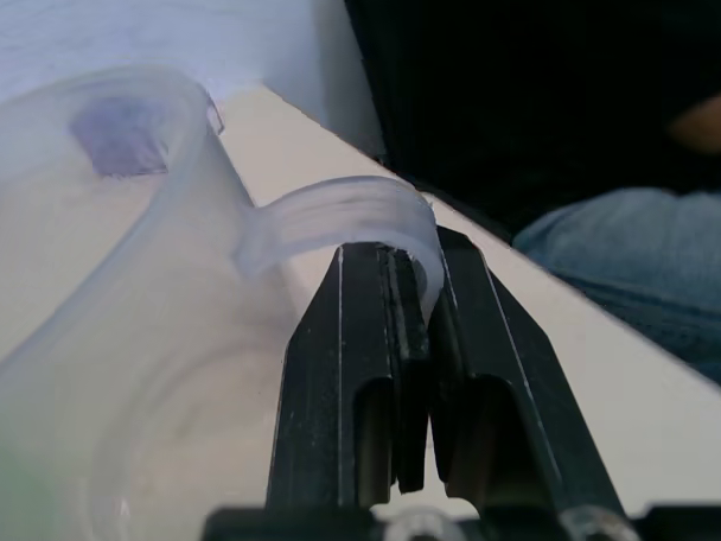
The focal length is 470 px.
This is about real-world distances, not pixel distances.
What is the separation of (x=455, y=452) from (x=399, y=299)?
0.022m

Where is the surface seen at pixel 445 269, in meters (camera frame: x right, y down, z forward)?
(0.013, 0.000, 0.069)

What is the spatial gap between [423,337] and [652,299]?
1.649ft

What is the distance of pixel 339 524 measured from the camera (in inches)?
2.13

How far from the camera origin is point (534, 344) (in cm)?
6.2

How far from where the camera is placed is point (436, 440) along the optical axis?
65 millimetres

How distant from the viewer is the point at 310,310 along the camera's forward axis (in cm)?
6.6

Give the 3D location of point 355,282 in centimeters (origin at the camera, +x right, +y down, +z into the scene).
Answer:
(-0.1, 0.2, 6.8)

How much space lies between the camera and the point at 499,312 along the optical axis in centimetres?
6.4

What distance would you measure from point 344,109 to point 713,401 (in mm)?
690

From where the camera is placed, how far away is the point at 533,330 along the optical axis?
63mm

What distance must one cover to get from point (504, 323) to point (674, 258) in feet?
1.633

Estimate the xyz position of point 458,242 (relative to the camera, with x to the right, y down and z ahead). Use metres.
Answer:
(0.016, -0.004, 0.074)

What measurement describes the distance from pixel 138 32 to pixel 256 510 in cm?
67.5

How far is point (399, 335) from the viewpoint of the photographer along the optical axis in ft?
0.202

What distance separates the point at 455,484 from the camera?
6.6 centimetres

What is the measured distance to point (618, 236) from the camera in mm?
506
